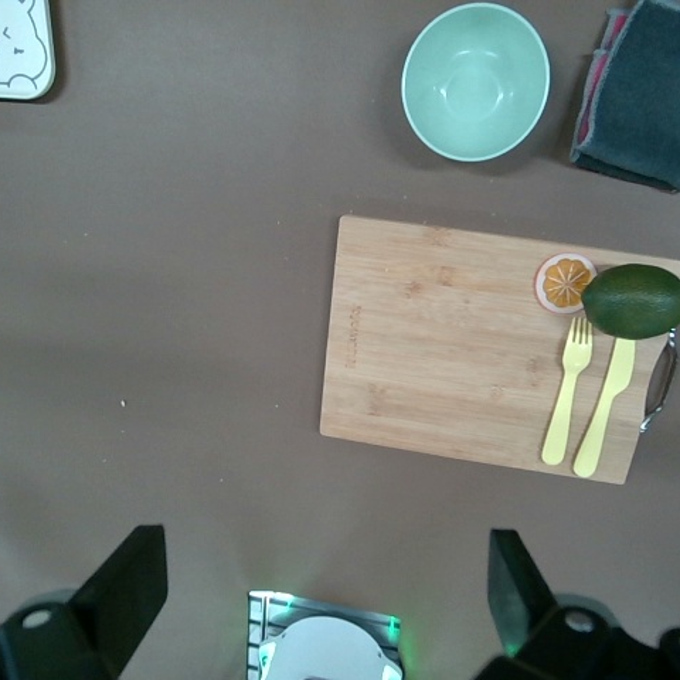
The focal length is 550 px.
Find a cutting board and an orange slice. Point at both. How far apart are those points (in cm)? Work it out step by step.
Cutting board: at (442, 361), depth ≈ 55.9 cm
Orange slice: at (565, 275), depth ≈ 51.3 cm
Gap in the image plane ≈ 13.7 cm
Depth gap = 55.9 - 51.3 = 4.6 cm
Distance = √(gap in the image plane² + depth gap²) = √(13.7² + 4.6²) = 14.5 cm
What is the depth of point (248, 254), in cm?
57.2
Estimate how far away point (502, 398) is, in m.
0.56
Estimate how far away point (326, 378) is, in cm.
58.5
